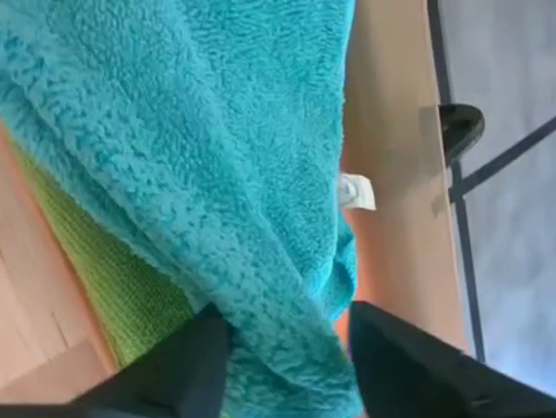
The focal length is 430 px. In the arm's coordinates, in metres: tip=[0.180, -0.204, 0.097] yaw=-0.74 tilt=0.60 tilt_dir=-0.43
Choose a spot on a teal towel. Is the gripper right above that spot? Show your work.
Teal towel: pixel (278, 338)
Where the gripper would land: (290, 315)
Gap right in the image ≈ -0.011 m
Gap up in the image ≈ 0.001 m
Image right, in the arm's axes = (cos(yaw), sin(yaw)) = (cos(-0.74), sin(-0.74)) = (0.738, -0.674)
Image up, in the arm's axes = (-sin(yaw), cos(yaw)) = (0.674, 0.738)
Move = gap right * image right + gap up * image up = -0.011 * (0.738, -0.674) + 0.001 * (0.674, 0.738) = (-0.007, 0.008) m
Goal = tip + move = (0.180, -0.204) + (-0.007, 0.008) = (0.173, -0.196) m
Length of the move = sqrt((-0.007)^2 + 0.008^2) = 0.011 m
Lined up (within 0.02 m)? 0.011 < 0.02, so yes
